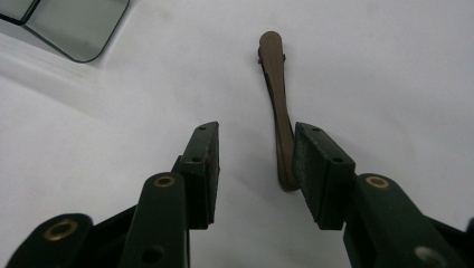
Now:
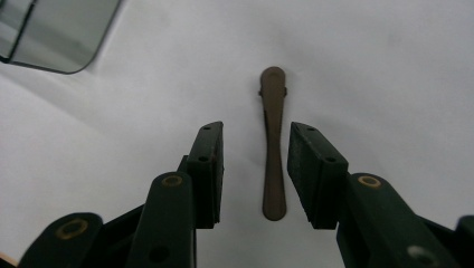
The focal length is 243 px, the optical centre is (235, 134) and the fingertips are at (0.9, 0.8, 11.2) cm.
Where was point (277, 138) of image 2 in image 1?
[282, 101]
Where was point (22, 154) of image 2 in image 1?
[19, 154]
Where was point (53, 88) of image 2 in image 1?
[57, 85]
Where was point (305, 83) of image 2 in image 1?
[301, 54]
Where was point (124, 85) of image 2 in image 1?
[128, 74]
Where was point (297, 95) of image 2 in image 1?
[296, 67]
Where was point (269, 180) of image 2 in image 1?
[281, 144]
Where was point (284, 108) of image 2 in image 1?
[285, 74]
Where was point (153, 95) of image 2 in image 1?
[157, 80]
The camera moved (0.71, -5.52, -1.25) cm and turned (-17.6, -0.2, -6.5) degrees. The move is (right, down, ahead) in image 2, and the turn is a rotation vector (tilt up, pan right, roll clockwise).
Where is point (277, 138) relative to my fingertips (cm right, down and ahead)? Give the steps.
Match in image 1: (282, 101)
Lens distortion: small
With the camera's turn undone = (282, 101) rotated by (17.6, 0.2, 6.5) degrees = (296, 26)
Shift in y = 26 − 138 = -112 px
Pixels from centre = 26 − 134 = -108 px
Depth = (focal length × move down − pixels from centre × move ahead) / shift = (243 × (-5.52) − (-108) × (-1.25)) / (-112) = (-1341.36 − 135) / (-112) = -1476.36 / (-112) = 13.2 cm
Right of the camera = (x − centre x) × depth / focal length = (277 − 235) × 13.2 / 243 = 2.3 cm
Down from the camera = (y − centre y) × depth / focal length = (138 − 134) × 13.2 / 243 = 0.2 cm
Offset = (right, down, depth) − fingertips = (2.3, 0.2, 13.2) − (0.9, 0.8, 11.2) = (1.4, -0.6, 2.0) cm
Is that point where the fingertips would close? no
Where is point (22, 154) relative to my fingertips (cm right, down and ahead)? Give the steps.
Match in image 1: (19, 154)
Lens distortion: small
With the camera's turn undone = (19, 154) rotated by (17.6, 0.2, 6.5) degrees = (16, 53)
Shift in y = 53 − 154 = -101 px
Pixels from centre = 53 − 134 = -81 px
Depth = (focal length × move down − pixels from centre × move ahead) / shift = (243 × (-5.52) − (-81) × (-1.25)) / (-101) = (-1341.36 − 101.25) / (-101) = -1442.61 / (-101) = 14.3 cm
Right of the camera ≈ -12.7 cm
Down from the camera ≈ 1.2 cm
Offset = (right, down, depth) − fingertips = (-12.7, 1.2, 14.3) − (0.9, 0.8, 11.2) = (-13.6, 0.4, 3.1) cm
Is that point where the fingertips would close? no
